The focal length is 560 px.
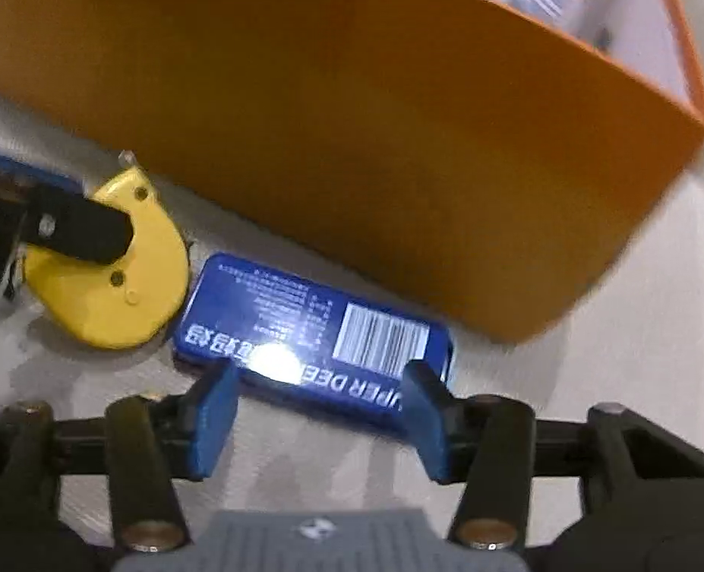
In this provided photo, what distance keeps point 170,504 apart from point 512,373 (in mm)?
192

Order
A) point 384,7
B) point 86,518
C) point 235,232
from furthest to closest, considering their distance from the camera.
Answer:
point 235,232
point 86,518
point 384,7

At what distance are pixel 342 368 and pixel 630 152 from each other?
0.387 feet

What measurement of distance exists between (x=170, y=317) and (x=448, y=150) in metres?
0.110

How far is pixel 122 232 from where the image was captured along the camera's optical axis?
169 millimetres

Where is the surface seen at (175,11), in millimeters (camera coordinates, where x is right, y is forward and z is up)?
(-59, 166, 90)

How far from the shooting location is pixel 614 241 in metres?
0.172

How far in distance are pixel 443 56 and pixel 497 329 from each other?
0.399 feet

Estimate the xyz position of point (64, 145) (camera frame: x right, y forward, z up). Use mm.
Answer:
(-136, 237, 64)

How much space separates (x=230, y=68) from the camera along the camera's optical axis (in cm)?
17.8

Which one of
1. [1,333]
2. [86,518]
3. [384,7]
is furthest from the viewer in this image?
[1,333]

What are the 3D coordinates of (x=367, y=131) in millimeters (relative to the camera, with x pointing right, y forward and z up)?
(5, 177, 49)

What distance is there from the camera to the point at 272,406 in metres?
0.205

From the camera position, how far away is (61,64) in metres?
0.206

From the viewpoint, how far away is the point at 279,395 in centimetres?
20.0

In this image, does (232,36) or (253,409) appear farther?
(253,409)

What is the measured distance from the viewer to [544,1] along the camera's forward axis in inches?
11.74

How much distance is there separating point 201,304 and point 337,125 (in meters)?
0.078

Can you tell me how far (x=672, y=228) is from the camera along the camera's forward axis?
0.301 metres

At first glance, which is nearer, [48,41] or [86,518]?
[86,518]

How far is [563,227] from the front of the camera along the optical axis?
176 mm

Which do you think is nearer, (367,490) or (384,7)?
(384,7)

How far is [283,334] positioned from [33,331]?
0.100m
